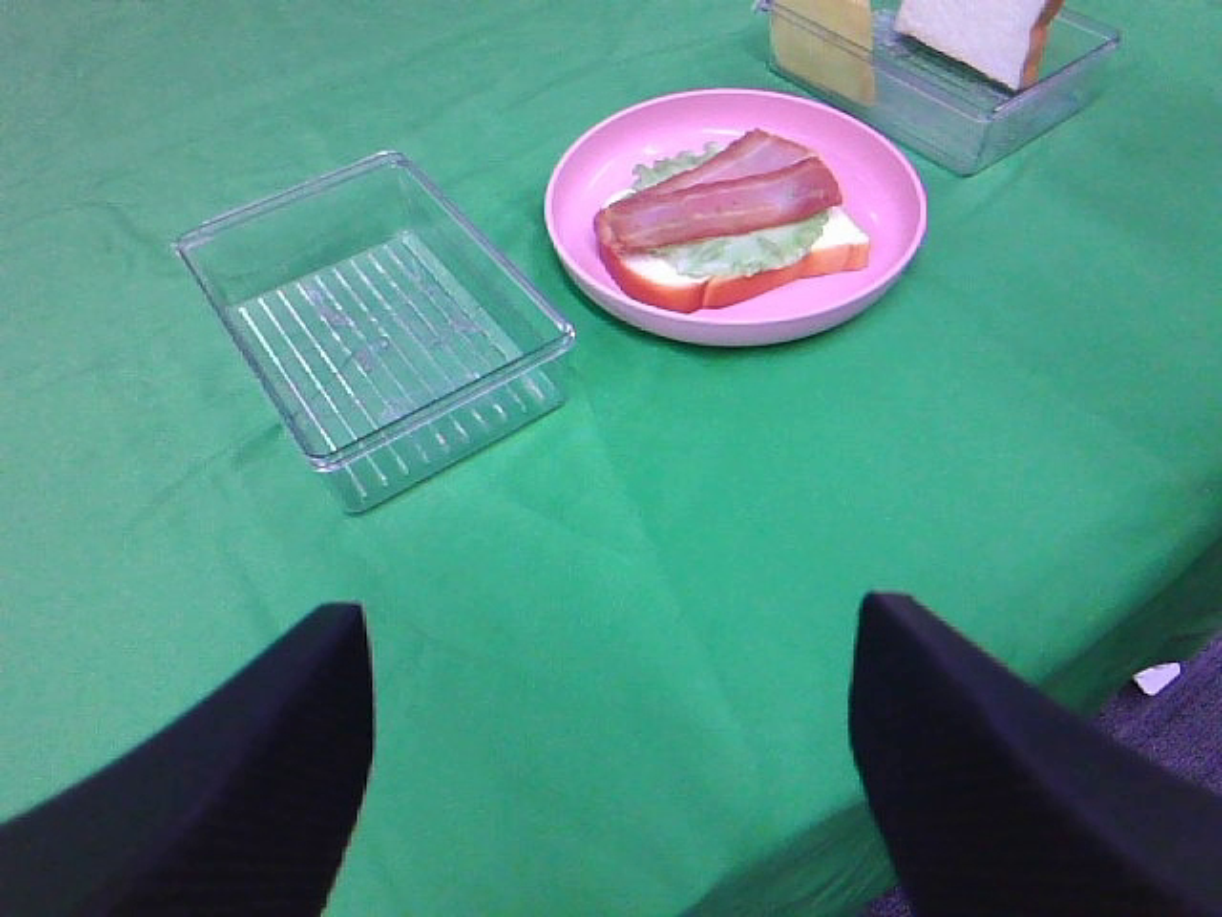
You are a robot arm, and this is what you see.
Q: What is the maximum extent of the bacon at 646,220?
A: Estimated 136 mm.
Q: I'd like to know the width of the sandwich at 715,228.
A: About 138 mm, judging by the image.
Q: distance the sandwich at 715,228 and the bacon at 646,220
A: Best guess: 38 mm.
